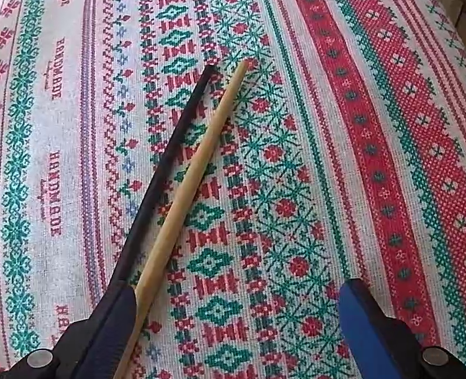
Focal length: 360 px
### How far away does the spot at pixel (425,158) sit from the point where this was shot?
~12.5 cm

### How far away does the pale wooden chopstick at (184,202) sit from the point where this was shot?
~13.5 cm

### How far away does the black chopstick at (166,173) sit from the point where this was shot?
~14.2 cm

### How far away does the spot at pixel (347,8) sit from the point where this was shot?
~15.2 cm

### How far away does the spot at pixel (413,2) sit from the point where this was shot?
~14.8 cm

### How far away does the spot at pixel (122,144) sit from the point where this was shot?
~15.0 cm

